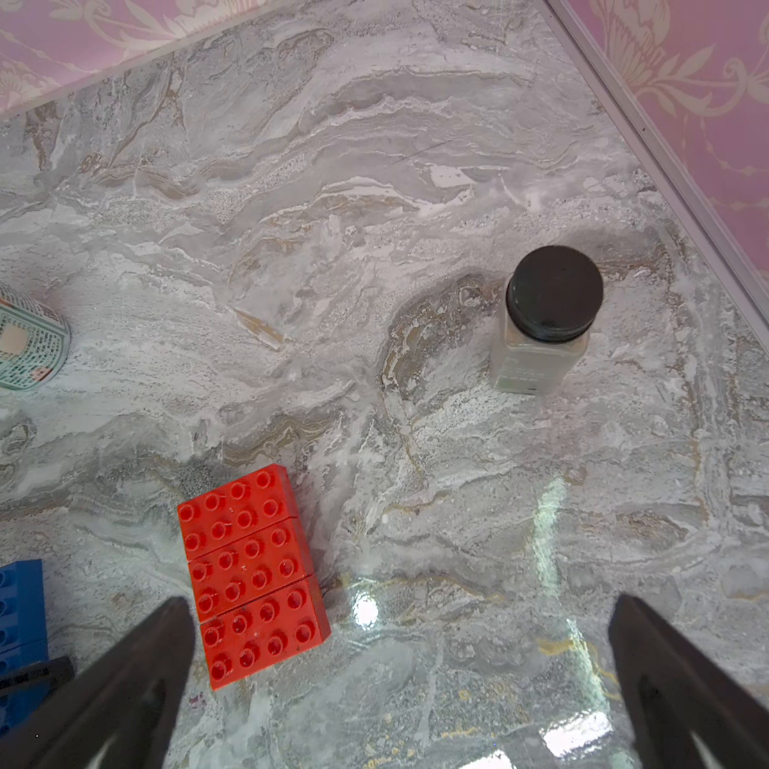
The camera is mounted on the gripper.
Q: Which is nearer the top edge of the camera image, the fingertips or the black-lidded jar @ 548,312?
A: The black-lidded jar @ 548,312 is closer to the top edge than the fingertips.
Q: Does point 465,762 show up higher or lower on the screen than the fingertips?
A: In the photo, point 465,762 appears lower than the fingertips.
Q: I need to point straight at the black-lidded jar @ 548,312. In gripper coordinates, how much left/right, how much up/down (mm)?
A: The alignment correction needed for the black-lidded jar @ 548,312 in the end effector's frame is 67 mm right and 24 mm up.
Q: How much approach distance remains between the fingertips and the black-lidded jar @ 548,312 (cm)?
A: Along the tool axis, the black-lidded jar @ 548,312 sits beyond the tool tip by 12.8 cm.
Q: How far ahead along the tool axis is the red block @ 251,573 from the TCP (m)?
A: The red block @ 251,573 lies ahead of the gripper tips, along the gripper axis, by 0.109 m.
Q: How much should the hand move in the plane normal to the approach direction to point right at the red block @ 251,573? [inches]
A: To center the red block @ 251,573 on the tool axis, the gripper moves 3.3 in left and 4.5 in down.
